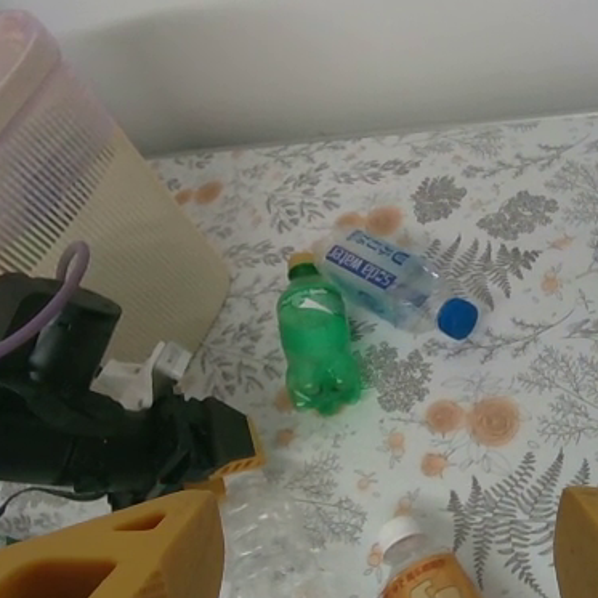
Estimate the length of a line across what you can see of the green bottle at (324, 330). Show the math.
Real size ≈ 6.0 cm
Edge pixels: (281, 341), (348, 325)
Size in pixels = √((348 − 281)² + (341 − 325)²) = 69 px
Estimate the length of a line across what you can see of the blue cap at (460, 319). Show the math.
Real size ≈ 3.1 cm
Edge pixels: (439, 309), (474, 326)
Size in pixels = √((474 − 439)² + (326 − 309)²) = 39 px
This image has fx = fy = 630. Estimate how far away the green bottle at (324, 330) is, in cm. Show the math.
Depth = focal length × real size / size in pixels = 630 × 6.0 / 69 = 54.8 cm
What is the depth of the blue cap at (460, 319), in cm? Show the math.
Depth = focal length × real size / size in pixels = 630 × 3.1 / 39 = 50.1 cm
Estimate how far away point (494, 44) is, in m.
0.65
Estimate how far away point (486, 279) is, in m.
0.56
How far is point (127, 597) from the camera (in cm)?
6.3
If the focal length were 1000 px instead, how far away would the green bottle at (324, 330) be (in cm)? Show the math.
Depth = focal length × real size / size in pixels = 1000 × 6.0 / 69 = 87.0 cm
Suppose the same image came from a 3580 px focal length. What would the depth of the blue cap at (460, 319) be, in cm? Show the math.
Depth = focal length × real size / size in pixels = 3580 × 3.1 / 39 = 284.6 cm
